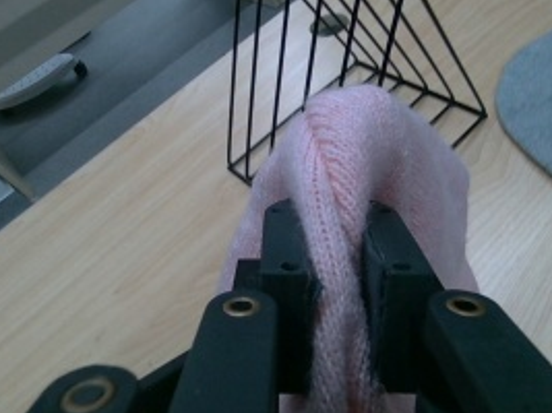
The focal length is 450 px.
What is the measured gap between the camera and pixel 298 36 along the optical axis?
1.835 feet

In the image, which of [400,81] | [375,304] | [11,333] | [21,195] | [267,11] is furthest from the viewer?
[267,11]

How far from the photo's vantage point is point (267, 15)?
5.687 feet

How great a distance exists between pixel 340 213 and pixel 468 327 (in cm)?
3.4

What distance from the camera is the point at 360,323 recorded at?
8.3 cm

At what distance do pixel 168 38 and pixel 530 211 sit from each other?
1.759m

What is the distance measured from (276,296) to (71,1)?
4.830ft

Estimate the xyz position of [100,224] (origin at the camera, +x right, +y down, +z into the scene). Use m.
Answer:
(-0.177, 0.018, 0.454)

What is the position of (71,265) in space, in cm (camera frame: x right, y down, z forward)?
(-19.6, 5.7, 43.2)

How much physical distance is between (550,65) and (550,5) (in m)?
0.106

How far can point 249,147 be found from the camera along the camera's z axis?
43.0cm

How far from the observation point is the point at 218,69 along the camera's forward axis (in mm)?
563

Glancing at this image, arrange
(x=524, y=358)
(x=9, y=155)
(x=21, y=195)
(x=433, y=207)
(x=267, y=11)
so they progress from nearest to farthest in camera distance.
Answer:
(x=524, y=358), (x=433, y=207), (x=21, y=195), (x=9, y=155), (x=267, y=11)

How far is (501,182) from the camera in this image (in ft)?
1.180

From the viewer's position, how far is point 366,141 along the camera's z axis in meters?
0.099

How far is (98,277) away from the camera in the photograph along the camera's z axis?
414 mm

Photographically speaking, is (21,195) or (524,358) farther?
(21,195)

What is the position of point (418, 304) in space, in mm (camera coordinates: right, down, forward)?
(24, 17, 76)

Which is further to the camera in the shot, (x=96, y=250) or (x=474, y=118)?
(x=96, y=250)

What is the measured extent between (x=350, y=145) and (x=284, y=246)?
2.8 centimetres

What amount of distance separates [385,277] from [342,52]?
1.578 ft

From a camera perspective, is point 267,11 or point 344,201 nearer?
point 344,201

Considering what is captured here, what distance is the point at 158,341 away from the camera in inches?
14.06
